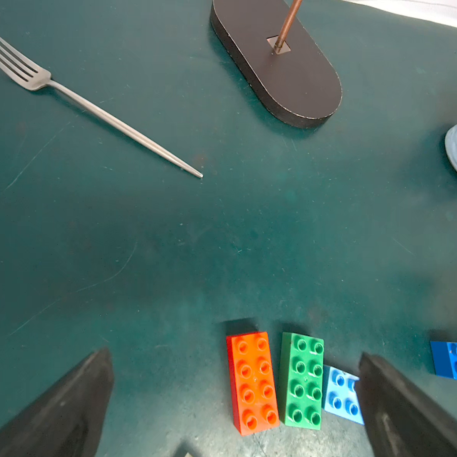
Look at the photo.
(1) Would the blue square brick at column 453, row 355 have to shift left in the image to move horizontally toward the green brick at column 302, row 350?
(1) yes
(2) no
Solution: 1
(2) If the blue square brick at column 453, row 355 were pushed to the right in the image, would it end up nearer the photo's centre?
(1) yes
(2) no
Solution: 2
